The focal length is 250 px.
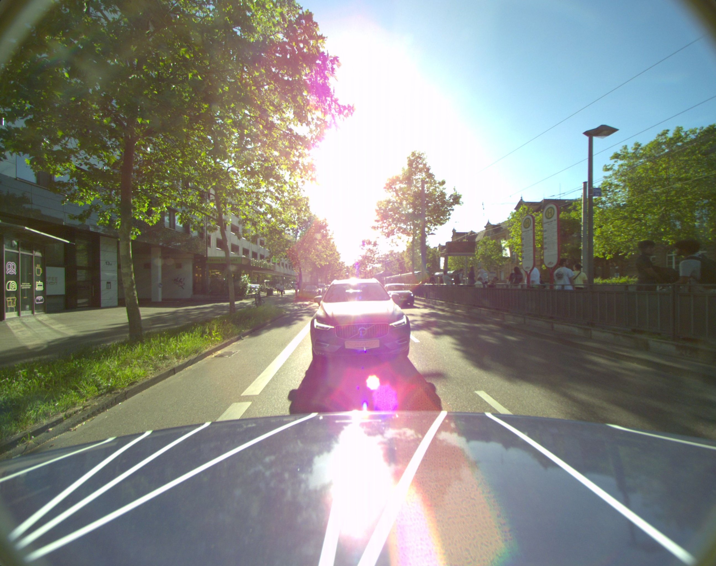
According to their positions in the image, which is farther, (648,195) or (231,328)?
(648,195)

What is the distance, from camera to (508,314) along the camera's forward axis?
8.30m

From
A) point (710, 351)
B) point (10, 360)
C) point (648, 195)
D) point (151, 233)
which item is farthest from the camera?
point (648, 195)

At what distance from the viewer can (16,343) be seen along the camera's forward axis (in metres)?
6.95

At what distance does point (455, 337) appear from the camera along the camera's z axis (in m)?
7.33

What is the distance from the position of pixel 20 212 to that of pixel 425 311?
18.2 meters

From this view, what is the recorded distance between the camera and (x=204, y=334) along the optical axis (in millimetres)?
7029

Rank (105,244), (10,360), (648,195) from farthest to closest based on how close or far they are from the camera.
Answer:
(648,195)
(105,244)
(10,360)

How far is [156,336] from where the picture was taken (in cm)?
721

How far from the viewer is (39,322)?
9.91 metres

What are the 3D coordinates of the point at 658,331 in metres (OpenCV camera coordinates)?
(5.22, 0.80, 4.39)

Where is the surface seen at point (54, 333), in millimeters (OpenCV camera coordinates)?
(-10008, 1574, 8257)

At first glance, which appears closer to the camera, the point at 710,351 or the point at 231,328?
the point at 710,351

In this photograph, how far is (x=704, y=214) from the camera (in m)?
20.5

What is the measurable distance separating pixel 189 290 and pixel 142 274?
14.4 ft

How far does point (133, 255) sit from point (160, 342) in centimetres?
2369

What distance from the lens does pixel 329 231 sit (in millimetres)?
27520

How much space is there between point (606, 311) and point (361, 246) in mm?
53330

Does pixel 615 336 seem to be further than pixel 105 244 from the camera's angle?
No

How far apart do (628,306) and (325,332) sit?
5817mm

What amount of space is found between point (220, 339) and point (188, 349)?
54.2 inches

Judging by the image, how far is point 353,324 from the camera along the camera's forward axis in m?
4.56

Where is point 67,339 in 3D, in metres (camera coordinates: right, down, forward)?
(-8.60, 1.59, 7.41)
